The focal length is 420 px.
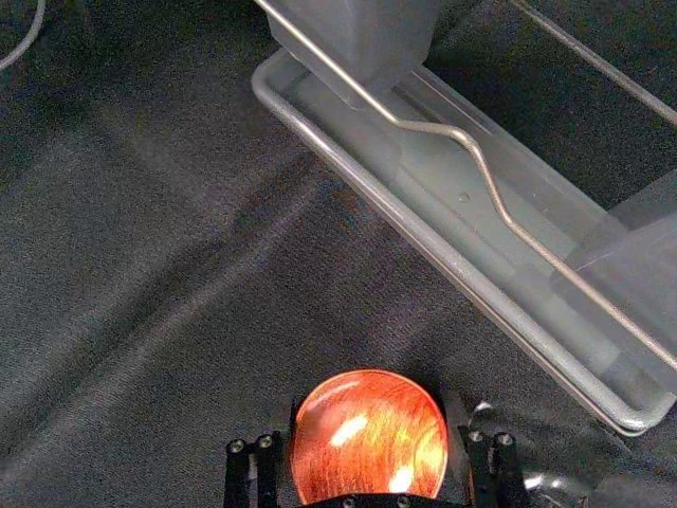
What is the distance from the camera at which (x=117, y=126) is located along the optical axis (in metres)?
0.223

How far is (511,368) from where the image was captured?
0.611ft

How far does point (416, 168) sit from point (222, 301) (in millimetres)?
112

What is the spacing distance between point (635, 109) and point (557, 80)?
0.137ft

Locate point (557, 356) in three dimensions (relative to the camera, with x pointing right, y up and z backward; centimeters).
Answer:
(9.1, -4.2, -17.2)

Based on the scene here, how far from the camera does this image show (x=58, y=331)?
0.644 ft

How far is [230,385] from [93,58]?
0.198 meters

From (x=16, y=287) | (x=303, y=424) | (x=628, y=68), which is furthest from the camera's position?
(x=628, y=68)

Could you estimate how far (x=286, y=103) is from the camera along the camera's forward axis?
0.673 ft

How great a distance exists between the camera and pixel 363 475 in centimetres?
14.5

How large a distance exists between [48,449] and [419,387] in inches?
6.58

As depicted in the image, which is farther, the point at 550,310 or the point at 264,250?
the point at 264,250

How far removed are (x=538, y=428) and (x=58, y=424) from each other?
0.214 metres

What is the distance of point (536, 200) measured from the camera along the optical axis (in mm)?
195

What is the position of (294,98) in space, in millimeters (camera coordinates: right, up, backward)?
(-22, 80, -212)

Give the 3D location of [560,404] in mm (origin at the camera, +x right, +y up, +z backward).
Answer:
(98, -66, -181)

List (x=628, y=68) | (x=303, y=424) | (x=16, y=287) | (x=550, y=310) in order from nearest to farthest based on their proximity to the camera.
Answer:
1. (x=303, y=424)
2. (x=550, y=310)
3. (x=16, y=287)
4. (x=628, y=68)

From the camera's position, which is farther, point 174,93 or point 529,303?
point 174,93

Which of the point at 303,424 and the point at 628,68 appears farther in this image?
the point at 628,68

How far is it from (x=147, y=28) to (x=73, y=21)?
0.044m

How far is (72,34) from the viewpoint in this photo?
0.237 m

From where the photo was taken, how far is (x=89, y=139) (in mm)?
221

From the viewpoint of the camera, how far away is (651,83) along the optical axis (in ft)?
0.722
